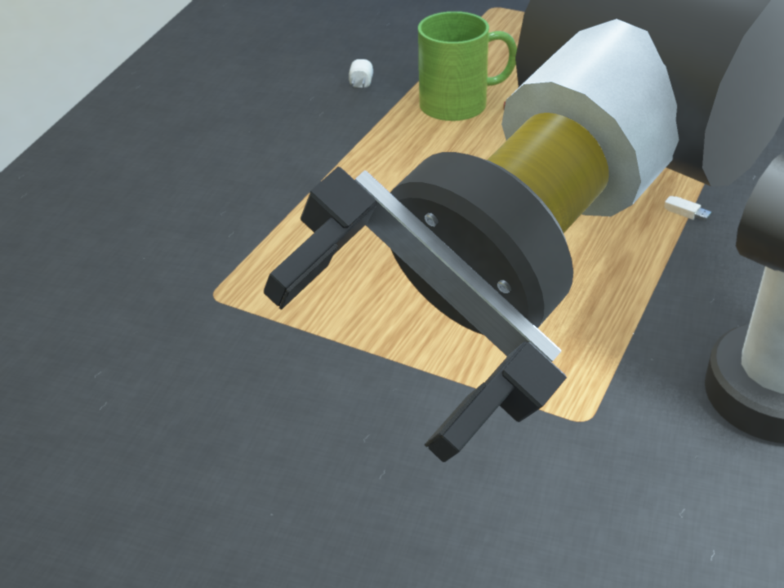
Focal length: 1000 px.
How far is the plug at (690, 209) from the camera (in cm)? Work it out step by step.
Physical size: about 4.4 cm
Opposite edges: (666, 201), (709, 216)
Size in pixels = sqrt((709 - 666)^2 + (216 - 201)^2) = 46 px
Distance = focal length * physical size / size in pixels = 1000 * 4.4 / 46 = 95.7 cm
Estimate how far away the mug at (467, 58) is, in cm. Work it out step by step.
Physical size: about 12.1 cm
Opposite edges: (467, 13), (467, 118)
Size in pixels = 118 - 13 = 105 px
Distance = focal length * physical size / size in pixels = 1000 * 12.1 / 105 = 115.2 cm
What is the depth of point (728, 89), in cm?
37.2
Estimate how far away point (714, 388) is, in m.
0.790
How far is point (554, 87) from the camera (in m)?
0.371
